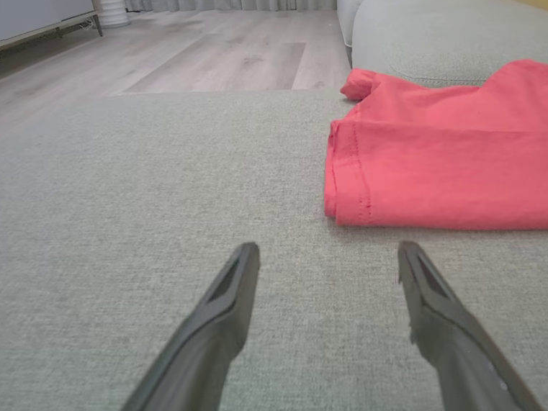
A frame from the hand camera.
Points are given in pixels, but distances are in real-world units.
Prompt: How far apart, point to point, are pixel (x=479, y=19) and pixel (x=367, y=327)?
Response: 83.0 centimetres

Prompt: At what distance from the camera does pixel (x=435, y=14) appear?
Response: 79.1 centimetres

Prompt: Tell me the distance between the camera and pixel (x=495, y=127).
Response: 25.6 centimetres

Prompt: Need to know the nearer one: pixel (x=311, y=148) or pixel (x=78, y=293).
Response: pixel (x=78, y=293)

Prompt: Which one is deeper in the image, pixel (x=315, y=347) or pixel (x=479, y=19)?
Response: pixel (x=479, y=19)

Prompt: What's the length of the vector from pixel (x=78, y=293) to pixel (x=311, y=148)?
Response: 16.9 centimetres

